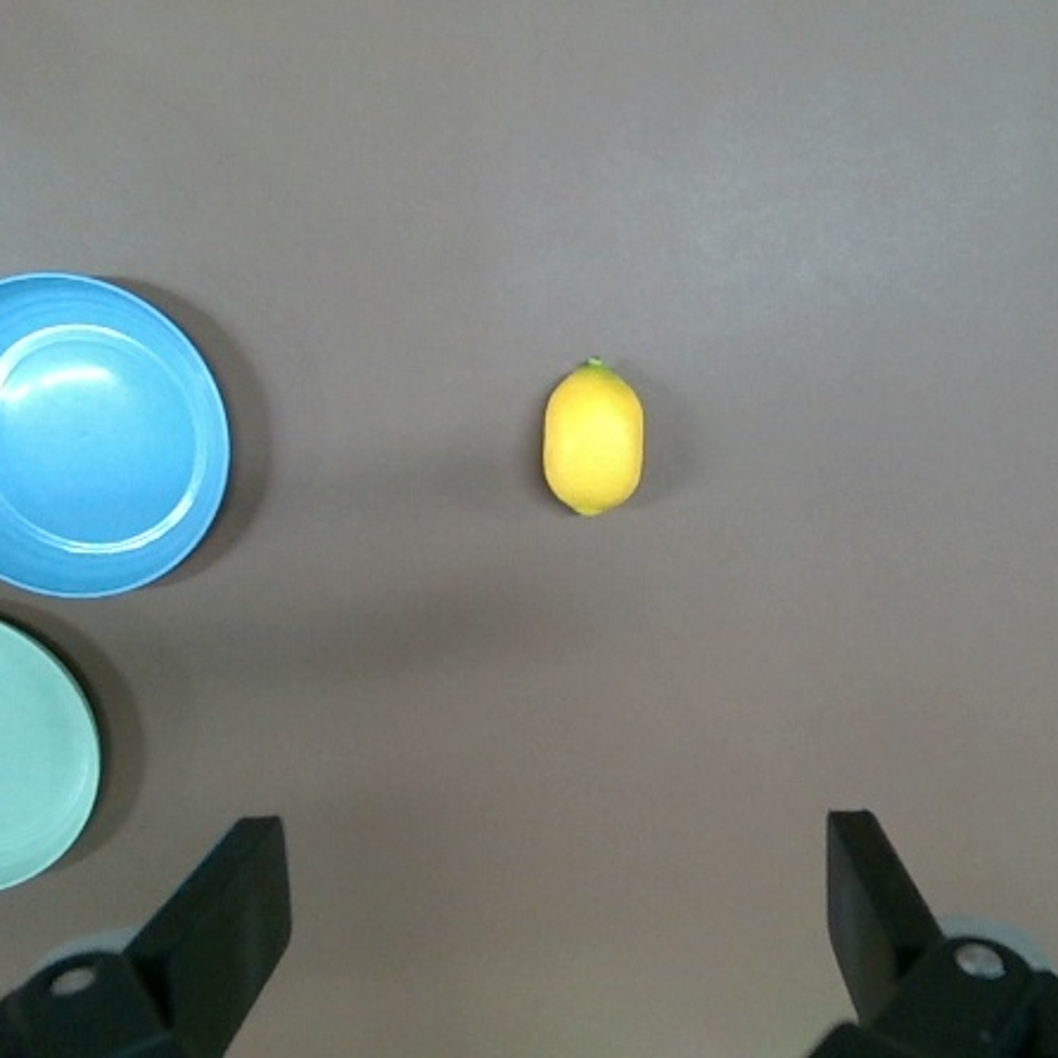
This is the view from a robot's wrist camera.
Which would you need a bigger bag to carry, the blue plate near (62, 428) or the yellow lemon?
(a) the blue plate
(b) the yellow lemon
a
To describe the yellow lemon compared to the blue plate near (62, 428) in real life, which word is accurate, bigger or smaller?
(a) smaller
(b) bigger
a
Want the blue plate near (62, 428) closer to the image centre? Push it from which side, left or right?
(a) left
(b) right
a
